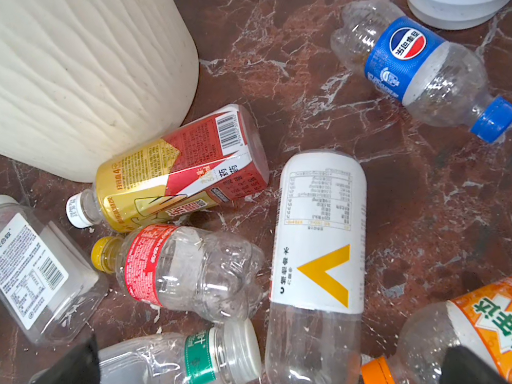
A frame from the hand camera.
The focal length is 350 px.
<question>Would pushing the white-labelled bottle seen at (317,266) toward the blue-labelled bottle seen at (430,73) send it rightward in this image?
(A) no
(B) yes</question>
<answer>B</answer>
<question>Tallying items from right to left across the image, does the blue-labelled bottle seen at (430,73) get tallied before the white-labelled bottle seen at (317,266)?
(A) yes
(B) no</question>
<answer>A</answer>
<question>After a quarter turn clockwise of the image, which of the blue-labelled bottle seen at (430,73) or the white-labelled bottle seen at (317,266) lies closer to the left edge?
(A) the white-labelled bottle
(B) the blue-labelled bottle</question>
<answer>A</answer>
